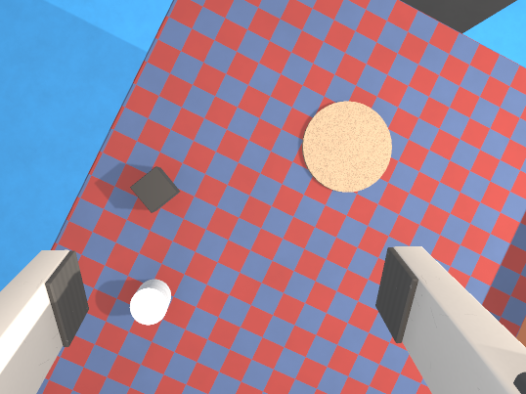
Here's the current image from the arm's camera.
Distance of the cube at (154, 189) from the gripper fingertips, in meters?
Close to 0.227 m.
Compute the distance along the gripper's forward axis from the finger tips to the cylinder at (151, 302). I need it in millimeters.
Still 164 mm.
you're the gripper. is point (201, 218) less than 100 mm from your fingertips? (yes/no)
No.
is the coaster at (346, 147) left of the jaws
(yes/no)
No.
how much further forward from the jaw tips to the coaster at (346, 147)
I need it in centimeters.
That'd be 25.9 cm.
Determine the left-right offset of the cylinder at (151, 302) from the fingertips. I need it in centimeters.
My estimate is 7.7 cm left.
